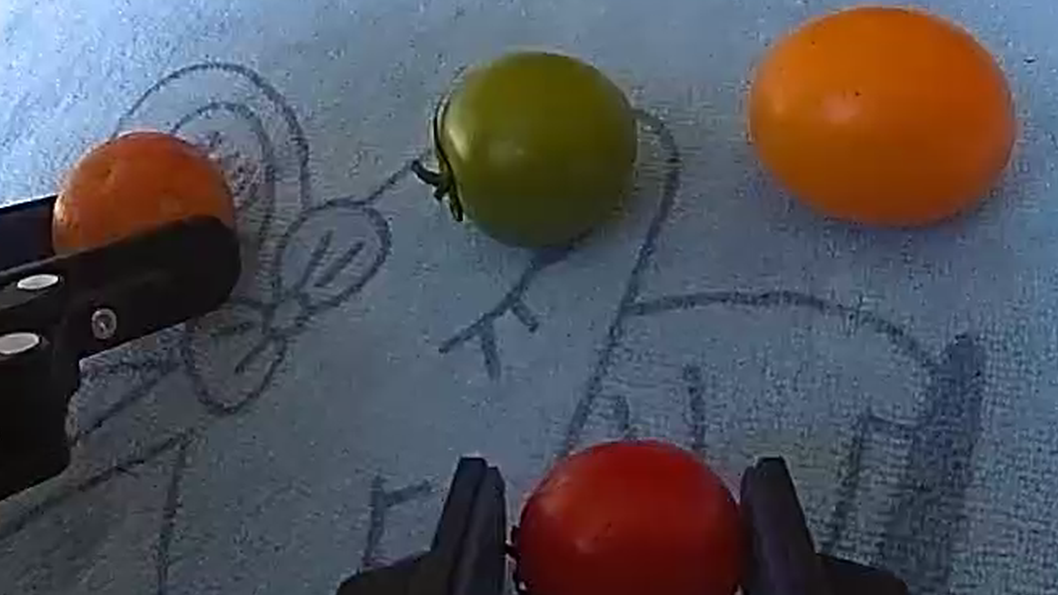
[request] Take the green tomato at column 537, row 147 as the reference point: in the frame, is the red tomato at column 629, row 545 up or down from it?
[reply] down
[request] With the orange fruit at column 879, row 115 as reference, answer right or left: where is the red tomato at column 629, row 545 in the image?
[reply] left
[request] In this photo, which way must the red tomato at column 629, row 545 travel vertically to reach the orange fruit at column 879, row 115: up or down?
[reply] up
